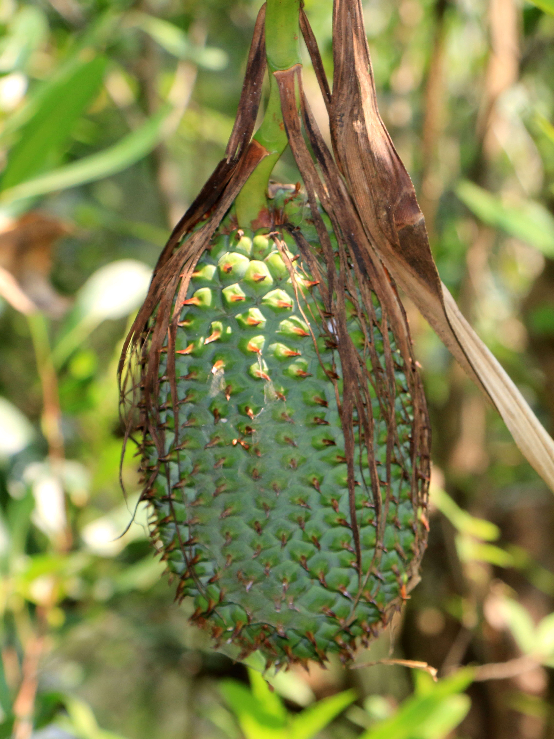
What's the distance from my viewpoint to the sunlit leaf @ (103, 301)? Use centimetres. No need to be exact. about 60 cm
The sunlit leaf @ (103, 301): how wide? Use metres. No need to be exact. about 0.03 m
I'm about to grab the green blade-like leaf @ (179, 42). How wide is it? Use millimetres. about 17 mm
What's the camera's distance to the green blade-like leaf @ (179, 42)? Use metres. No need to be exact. about 0.63 m
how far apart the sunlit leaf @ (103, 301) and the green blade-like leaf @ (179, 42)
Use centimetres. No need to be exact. about 17 cm
